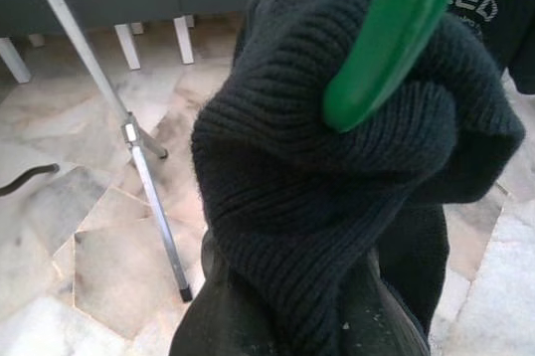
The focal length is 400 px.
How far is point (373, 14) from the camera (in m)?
0.07
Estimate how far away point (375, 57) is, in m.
0.07
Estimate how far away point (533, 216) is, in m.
0.93
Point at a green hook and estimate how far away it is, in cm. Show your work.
Position in the image: (407, 8)
Edges: (359, 35), (413, 63)
Size in the image = sqrt((413 - 359)^2 + (63 - 35)^2) = 61 px
Real size ≈ 1.0 cm
Depth = focal length * real size / size in the image = 400 * 1.0 / 61 = 6.6 cm
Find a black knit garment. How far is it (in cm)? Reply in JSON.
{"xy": [301, 195], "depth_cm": 6.0}
